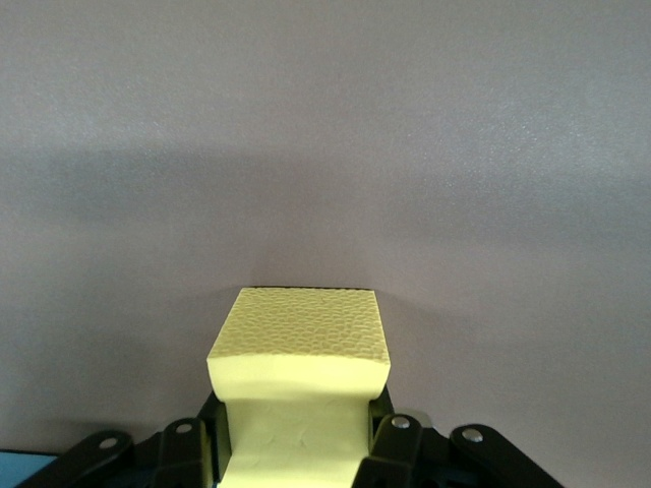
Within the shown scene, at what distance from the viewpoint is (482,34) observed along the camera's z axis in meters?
0.16

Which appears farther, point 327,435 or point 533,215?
point 533,215

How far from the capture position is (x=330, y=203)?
17.7cm

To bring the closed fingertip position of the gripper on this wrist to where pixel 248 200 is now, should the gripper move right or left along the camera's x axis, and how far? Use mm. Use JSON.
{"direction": "left", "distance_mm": 25}

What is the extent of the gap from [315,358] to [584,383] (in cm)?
15.0

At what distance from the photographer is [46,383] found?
20.0cm

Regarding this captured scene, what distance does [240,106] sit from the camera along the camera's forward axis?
16.9 cm

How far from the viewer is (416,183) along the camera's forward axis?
0.572 feet

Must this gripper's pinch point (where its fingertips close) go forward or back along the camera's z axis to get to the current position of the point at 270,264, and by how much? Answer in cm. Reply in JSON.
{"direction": "forward", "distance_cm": 2.0}

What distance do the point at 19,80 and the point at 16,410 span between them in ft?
0.54

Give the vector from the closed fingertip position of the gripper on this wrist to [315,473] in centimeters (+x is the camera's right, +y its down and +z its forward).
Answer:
(0.7, 1.7, -3.2)

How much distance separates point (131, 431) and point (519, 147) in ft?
0.77

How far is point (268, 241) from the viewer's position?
0.18 metres

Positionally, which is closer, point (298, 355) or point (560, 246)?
point (298, 355)

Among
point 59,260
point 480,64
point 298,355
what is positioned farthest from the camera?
point 59,260

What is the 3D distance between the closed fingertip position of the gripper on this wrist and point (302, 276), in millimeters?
50

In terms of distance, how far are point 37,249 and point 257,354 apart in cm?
13.4

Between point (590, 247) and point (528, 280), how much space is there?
0.03 metres

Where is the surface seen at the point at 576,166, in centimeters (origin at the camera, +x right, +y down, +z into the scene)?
(10.9, -3.5, 17.1)

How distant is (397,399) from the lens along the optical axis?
0.644 ft

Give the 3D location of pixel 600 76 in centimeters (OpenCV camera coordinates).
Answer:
(11.4, -7.1, 16.3)

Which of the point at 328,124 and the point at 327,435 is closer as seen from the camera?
the point at 327,435

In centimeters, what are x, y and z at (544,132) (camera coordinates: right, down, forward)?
(9.3, -4.9, 16.8)

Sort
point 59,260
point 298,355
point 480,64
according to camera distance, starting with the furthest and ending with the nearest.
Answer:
point 59,260
point 480,64
point 298,355

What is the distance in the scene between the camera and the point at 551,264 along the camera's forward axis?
0.18m

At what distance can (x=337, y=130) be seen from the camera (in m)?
0.17

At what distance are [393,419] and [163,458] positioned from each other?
64mm
